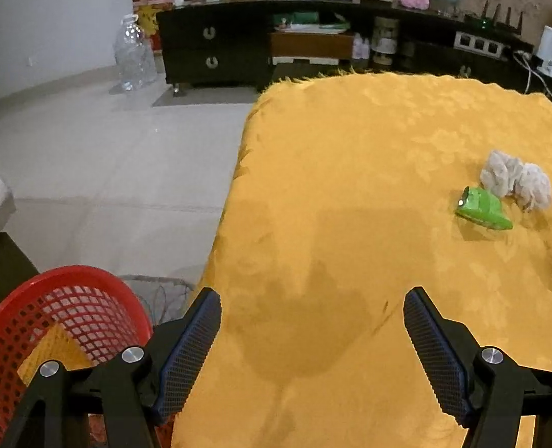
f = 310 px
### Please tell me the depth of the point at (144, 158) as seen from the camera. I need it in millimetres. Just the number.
1050

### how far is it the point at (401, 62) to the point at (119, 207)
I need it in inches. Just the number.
50.6

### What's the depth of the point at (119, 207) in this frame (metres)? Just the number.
0.881

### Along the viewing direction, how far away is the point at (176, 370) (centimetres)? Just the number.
7.7

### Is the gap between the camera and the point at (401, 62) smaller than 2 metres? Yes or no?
Yes.

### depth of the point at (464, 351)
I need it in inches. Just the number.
2.8

